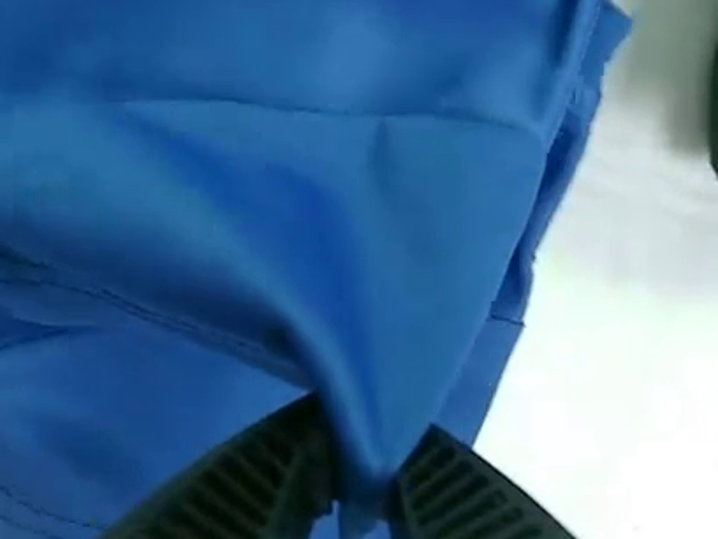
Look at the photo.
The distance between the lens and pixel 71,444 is 17.7 cm.
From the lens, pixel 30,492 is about 18.0 cm away.
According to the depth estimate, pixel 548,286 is 18.6 cm from the camera.
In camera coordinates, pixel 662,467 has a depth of 19.1 cm.
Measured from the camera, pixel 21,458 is 17.7 cm away.
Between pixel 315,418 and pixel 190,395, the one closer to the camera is pixel 315,418.
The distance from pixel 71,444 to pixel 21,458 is 1.1 cm.
